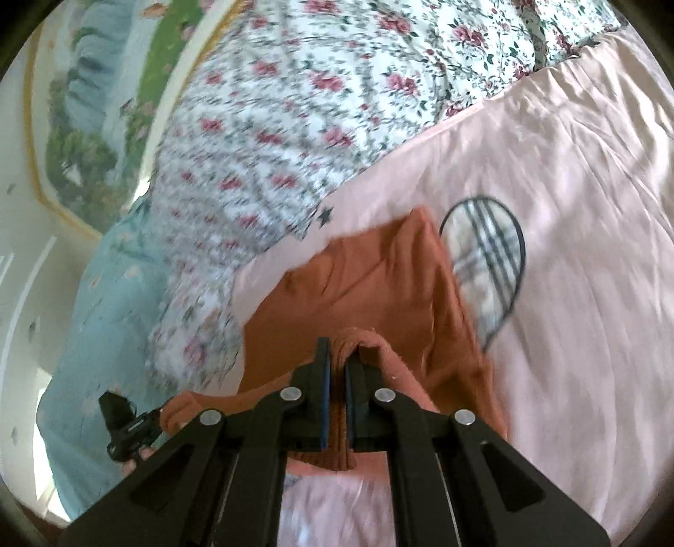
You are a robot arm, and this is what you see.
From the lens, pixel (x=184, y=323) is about 68.8 centimetres away.
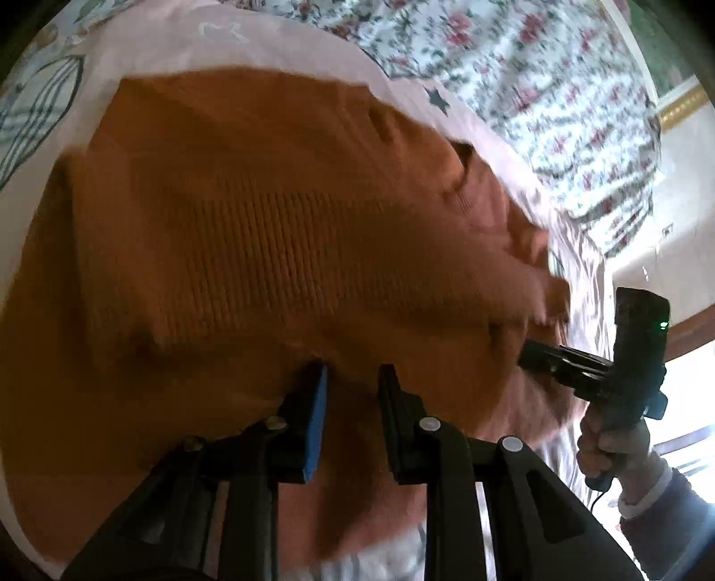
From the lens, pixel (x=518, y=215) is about 28.8 centimetres away.
